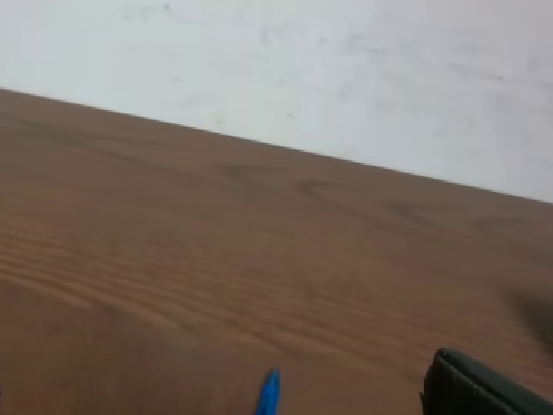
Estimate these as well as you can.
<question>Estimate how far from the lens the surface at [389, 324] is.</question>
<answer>15.0 in</answer>
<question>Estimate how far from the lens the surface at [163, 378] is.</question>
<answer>11.2 in</answer>
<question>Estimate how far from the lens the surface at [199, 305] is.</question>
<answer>13.6 in</answer>
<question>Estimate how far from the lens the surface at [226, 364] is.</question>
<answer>12.1 in</answer>
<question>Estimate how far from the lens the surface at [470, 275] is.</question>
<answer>18.6 in</answer>
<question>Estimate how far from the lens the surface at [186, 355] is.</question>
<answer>12.0 in</answer>
